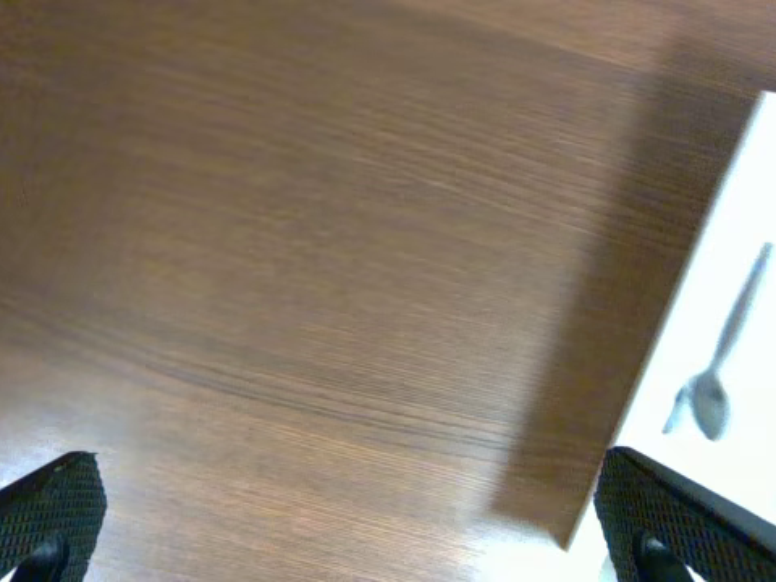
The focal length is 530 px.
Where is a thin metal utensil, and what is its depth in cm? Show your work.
Location: (702, 393)
Edges: (697, 421), (770, 243)
Size in the image = √((770 − 697)² + (421 − 243)²) = 192 px
True size ≈ 12.3 cm
Distance = focal length × true size / size in the image = 530 × 12.3 / 192 = 34.0 cm
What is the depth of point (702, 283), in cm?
28.9
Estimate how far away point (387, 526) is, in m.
0.363
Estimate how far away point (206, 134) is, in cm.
32.8
